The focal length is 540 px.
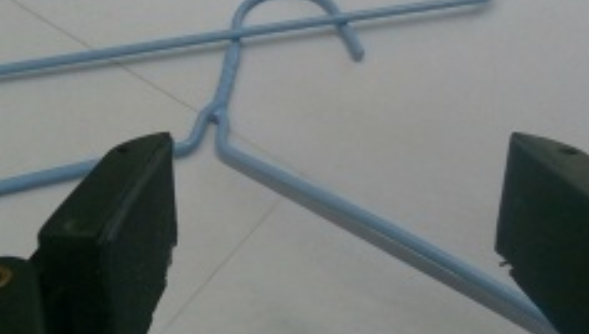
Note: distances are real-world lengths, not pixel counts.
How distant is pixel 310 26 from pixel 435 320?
13.8 centimetres

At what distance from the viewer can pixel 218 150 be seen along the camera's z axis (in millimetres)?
205

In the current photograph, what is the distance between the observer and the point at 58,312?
70 millimetres

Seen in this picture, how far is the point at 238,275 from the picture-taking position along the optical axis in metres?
0.176

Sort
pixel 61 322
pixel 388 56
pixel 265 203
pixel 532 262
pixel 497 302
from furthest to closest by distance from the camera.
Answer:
pixel 388 56, pixel 265 203, pixel 497 302, pixel 532 262, pixel 61 322

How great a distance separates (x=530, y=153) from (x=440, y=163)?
0.349 ft

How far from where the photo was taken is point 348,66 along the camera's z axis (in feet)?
0.748

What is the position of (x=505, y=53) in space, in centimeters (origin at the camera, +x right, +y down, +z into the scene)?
(9.0, -4.9, 22.9)

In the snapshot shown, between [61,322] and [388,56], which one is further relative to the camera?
[388,56]

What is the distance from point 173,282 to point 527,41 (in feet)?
0.582

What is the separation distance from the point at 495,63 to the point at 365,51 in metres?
0.054

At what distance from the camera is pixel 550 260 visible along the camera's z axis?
0.292 ft

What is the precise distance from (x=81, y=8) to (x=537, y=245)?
0.775 ft

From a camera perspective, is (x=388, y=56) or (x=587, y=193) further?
(x=388, y=56)

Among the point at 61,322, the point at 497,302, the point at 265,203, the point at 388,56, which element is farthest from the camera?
the point at 388,56

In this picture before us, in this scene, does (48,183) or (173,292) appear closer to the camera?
(173,292)

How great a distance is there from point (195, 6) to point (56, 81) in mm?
73

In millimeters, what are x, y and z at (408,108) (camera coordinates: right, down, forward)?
(45, -23, 214)

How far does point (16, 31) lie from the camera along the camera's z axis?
24.9cm

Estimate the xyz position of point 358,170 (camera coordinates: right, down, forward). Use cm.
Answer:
(2.3, 0.1, 19.8)

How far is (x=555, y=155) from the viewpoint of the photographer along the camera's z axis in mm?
91

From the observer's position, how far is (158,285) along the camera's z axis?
0.090 metres

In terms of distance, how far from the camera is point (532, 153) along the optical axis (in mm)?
93
